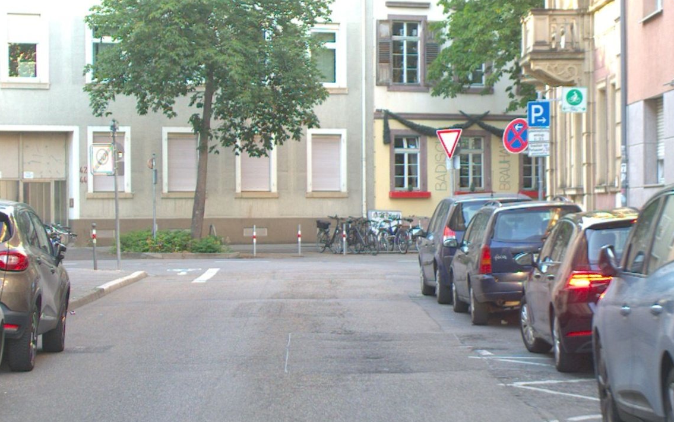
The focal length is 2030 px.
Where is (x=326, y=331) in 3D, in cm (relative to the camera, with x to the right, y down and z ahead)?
(-12, 141, 2375)

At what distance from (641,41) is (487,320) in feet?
36.4

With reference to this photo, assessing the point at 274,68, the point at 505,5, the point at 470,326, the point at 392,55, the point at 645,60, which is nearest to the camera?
the point at 470,326

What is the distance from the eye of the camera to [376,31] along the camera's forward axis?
68637mm

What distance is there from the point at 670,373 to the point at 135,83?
49542 millimetres

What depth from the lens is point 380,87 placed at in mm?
68603

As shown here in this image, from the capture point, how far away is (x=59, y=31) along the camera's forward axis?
6457 centimetres

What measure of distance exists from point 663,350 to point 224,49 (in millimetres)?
47266

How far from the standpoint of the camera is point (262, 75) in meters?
57.7

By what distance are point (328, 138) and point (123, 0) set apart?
8.28m

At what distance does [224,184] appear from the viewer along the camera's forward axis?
198 ft

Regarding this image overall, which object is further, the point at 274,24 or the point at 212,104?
the point at 212,104

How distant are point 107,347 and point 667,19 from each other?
14676 mm

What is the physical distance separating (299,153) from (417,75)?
5469mm

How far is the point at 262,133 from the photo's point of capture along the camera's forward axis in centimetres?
6285

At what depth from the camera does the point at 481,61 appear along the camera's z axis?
6486 centimetres

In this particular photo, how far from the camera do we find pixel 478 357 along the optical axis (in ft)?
64.1

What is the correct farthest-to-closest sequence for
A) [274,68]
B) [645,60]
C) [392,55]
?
[392,55]
[274,68]
[645,60]

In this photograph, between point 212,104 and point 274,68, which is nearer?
point 274,68

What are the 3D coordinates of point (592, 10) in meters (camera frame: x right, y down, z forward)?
(5.11, -3.98, 40.81)

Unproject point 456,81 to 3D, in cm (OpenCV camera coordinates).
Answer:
(408, -438, 6958)

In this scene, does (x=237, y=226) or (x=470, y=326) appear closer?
(x=470, y=326)

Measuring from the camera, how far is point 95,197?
6492 cm
